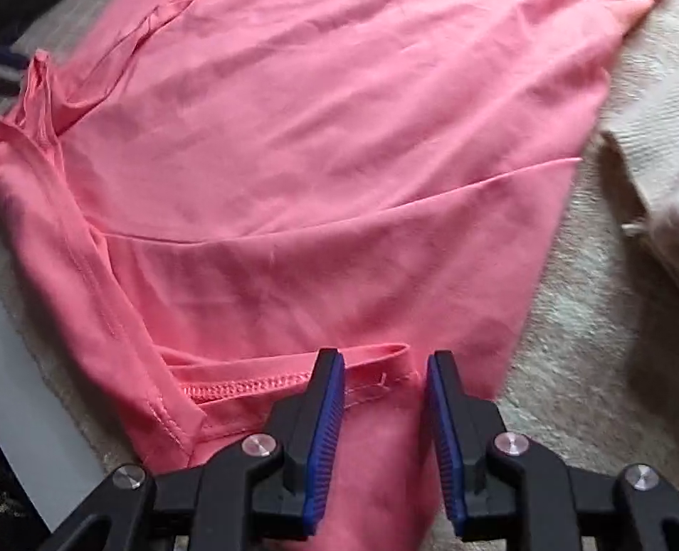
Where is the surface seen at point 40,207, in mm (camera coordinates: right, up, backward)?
(-167, 34, -200)

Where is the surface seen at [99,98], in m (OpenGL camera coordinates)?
(-0.152, 0.106, -0.226)

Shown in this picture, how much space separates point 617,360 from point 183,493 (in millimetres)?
129

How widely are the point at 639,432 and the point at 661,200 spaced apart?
0.076 m

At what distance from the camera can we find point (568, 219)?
0.450ft

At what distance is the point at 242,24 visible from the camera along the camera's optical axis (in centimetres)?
21.6

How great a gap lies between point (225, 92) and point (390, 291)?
0.132 meters

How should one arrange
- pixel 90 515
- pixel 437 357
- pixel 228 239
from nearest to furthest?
pixel 90 515
pixel 437 357
pixel 228 239

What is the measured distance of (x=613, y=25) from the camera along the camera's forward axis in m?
0.144

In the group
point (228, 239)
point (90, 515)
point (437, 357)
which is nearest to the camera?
point (90, 515)

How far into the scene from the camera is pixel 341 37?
0.190 m

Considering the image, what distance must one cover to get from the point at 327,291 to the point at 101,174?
0.148 m

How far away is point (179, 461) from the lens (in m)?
0.146

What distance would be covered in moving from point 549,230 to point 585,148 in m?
0.040

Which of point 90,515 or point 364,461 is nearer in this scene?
point 90,515

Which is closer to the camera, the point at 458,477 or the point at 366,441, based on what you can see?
the point at 458,477

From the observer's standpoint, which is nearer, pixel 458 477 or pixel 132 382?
pixel 458 477

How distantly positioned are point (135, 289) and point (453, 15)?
0.622 feet

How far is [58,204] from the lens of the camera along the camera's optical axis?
20.1cm

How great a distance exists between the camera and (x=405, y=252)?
0.480 ft

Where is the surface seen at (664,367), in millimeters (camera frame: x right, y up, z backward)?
(106, -33, -113)

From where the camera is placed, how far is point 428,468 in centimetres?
12.8

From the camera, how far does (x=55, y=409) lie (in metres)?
0.187
